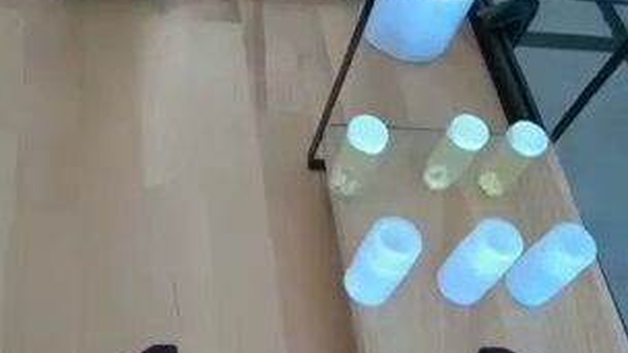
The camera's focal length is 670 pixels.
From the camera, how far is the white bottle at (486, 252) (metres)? 0.412 metres
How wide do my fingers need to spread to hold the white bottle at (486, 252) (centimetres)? 3.3 centimetres
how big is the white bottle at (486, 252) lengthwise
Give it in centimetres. 6.4 centimetres
